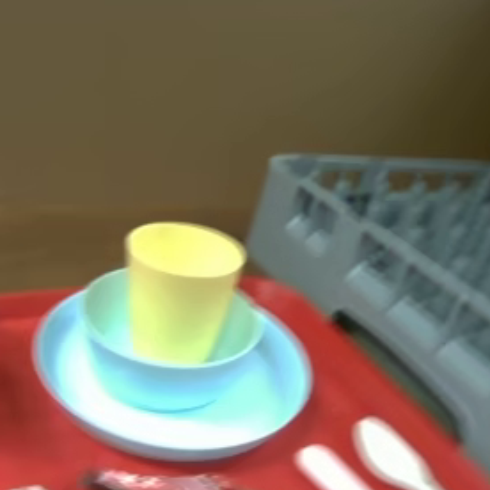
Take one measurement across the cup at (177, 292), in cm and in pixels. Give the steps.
Actual span ≈ 6.6 cm
Opposite edges: (128, 292), (233, 292)
Span in the image = 233 - 128 = 105 px
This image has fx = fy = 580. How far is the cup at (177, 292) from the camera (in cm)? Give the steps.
Distance = focal length · actual span / span in the image = 580 · 6.6 / 105 = 36.5 cm
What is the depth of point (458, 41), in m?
0.754
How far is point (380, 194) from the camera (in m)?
0.653
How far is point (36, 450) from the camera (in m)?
0.322
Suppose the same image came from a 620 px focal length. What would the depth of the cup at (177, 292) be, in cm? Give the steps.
Distance = focal length · actual span / span in the image = 620 · 6.6 / 105 = 39.0 cm
